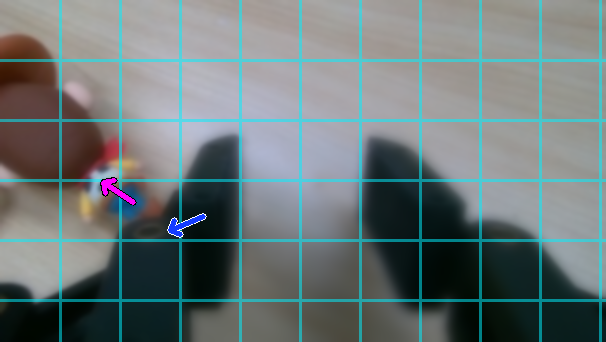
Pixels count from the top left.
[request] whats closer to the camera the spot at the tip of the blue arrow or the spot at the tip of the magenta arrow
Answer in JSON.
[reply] {"estimate": "spot at the tip of the blue arrow"}
